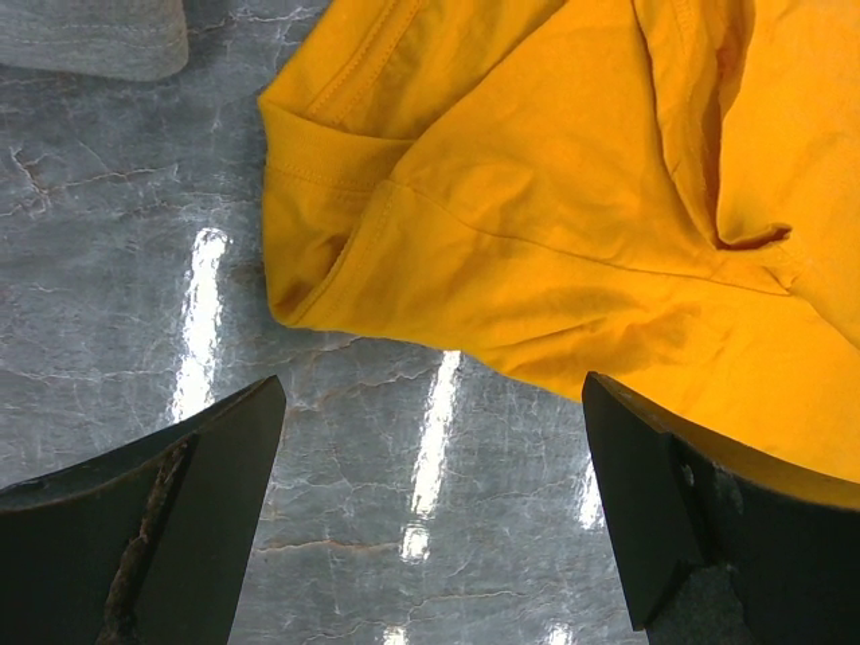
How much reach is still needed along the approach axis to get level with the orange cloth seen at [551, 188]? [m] 0.095 m
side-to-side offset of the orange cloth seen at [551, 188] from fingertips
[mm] Right: 47 mm
